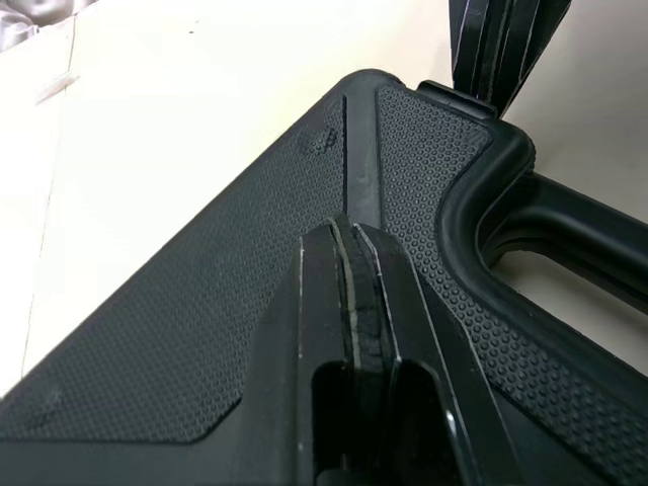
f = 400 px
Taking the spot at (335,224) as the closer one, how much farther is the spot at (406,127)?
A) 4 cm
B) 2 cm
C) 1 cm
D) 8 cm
B
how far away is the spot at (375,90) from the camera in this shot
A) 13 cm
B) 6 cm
A
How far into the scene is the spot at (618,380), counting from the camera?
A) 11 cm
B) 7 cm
B
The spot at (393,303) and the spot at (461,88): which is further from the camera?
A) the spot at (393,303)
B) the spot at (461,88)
B
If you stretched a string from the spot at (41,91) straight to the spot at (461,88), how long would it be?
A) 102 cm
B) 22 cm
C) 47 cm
C
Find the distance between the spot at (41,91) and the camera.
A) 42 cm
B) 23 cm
A
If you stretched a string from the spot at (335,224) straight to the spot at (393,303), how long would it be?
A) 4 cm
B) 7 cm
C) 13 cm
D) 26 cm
A
